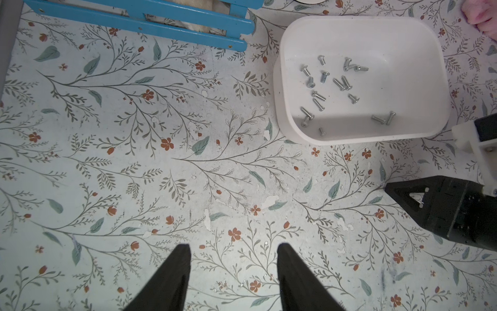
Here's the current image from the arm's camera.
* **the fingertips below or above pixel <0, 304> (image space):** above
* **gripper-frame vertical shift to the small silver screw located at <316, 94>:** up: 4.1 cm
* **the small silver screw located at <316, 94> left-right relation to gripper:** right
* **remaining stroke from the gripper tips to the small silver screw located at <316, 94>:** 24.0 cm
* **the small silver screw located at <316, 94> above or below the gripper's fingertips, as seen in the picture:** above
